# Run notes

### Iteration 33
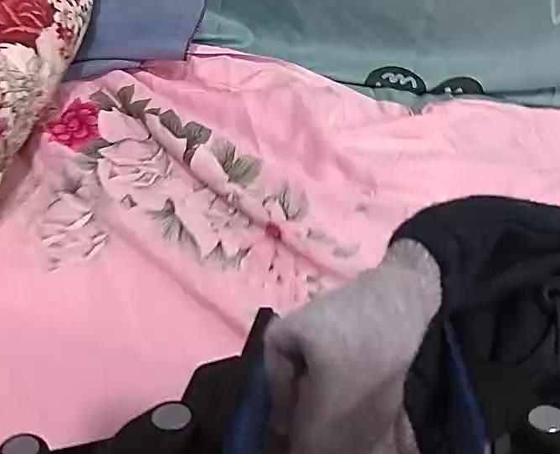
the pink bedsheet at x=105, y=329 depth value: 284 mm
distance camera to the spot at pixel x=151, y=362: 275 mm
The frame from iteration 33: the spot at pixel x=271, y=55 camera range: 580 mm

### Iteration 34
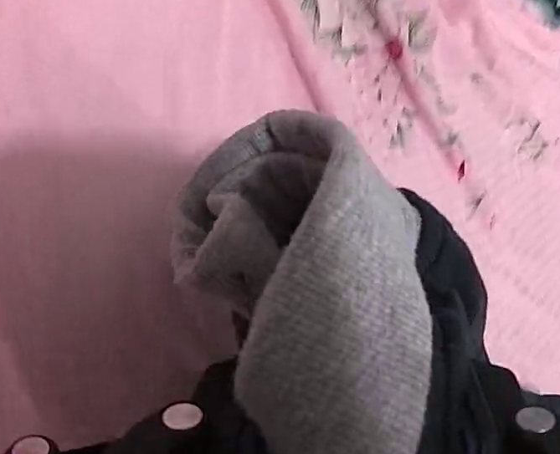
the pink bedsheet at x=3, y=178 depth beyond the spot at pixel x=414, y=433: 99 mm
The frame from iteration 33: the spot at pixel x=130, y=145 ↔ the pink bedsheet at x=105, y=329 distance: 173 mm
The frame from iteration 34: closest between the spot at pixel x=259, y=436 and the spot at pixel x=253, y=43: The spot at pixel x=259, y=436

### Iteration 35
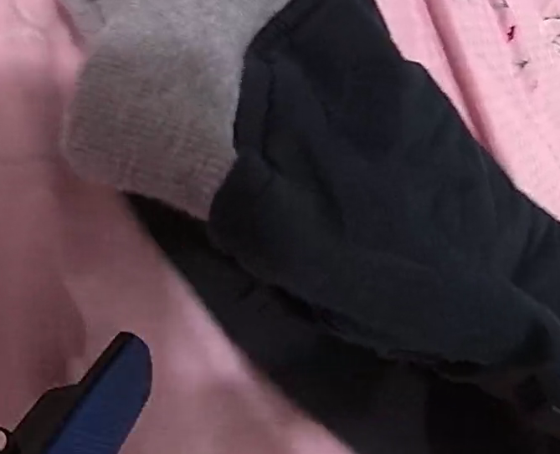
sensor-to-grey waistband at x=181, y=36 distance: 108 mm
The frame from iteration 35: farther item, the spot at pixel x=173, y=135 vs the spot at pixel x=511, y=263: The spot at pixel x=511, y=263
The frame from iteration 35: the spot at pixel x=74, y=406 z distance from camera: 84 mm
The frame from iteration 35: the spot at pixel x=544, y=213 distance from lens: 231 mm
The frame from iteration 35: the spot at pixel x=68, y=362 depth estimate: 113 mm
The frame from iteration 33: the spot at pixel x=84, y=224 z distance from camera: 335 mm
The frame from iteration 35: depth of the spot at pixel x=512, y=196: 214 mm
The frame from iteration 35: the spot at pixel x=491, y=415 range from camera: 185 mm
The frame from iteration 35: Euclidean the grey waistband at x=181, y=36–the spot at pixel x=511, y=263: 169 mm
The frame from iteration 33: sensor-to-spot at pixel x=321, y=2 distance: 546 mm
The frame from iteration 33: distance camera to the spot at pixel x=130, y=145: 404 mm
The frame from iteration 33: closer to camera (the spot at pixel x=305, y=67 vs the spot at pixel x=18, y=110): The spot at pixel x=18, y=110
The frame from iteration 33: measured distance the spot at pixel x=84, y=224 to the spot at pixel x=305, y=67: 342 mm
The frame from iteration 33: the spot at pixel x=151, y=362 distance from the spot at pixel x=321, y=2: 442 mm
